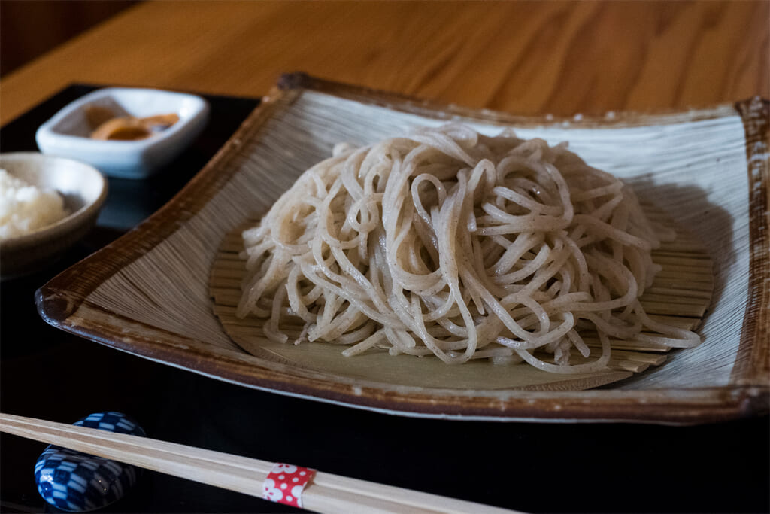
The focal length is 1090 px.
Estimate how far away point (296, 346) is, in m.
0.37
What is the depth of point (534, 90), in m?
0.63
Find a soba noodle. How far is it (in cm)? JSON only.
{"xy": [456, 252], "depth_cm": 36.5}
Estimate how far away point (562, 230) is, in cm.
37.8
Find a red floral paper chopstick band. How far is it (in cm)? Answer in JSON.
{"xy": [286, 484], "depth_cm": 30.0}
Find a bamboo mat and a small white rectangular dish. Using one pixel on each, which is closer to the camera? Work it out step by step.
Bamboo mat: at (629, 356), depth ≈ 35.5 cm
Small white rectangular dish: at (125, 151), depth ≈ 47.2 cm
Depths: 35.5 < 47.2
Closer: bamboo mat
